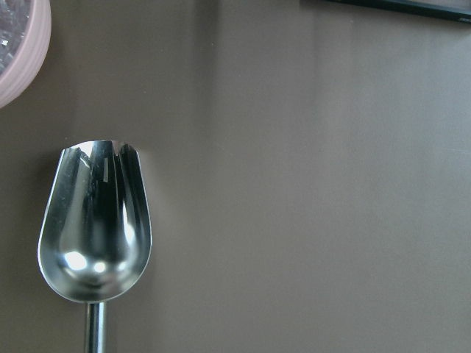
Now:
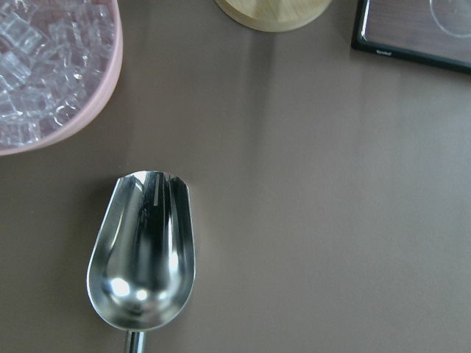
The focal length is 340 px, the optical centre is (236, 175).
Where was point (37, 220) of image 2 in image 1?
out of view
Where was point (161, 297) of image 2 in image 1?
[120, 268]
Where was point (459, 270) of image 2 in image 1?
[423, 216]
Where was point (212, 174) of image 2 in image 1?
[165, 139]
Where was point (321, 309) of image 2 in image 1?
[288, 266]
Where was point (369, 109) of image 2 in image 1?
[323, 59]
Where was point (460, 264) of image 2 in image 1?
[423, 210]
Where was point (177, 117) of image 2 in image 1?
[122, 81]
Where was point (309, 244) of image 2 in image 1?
[271, 202]
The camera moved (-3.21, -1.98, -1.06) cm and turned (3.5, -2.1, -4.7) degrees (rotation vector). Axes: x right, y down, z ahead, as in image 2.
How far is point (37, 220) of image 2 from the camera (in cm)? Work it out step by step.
Match in image 1: out of view, so can't triangulate
Depth by eye ≈ 35.2 cm
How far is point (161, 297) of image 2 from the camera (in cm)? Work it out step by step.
Match in image 1: (120, 268)
Lens distortion: small
Corrected for the turn = (120, 268) rotated by (-3.5, 2.1, 4.7) degrees = (124, 280)
Disparity in x = 124 - 161 = -37 px
Pixels from centre = 124 - 236 = -112 px
Depth = (focal length × move right - pixels from centre × move ahead) / disparity = (340 × (-3.21) - (-112) × (-1.06)) / (-37) = (-1091.4 - 118.72) / (-37) = -1210.12 / (-37) = 32.7 cm
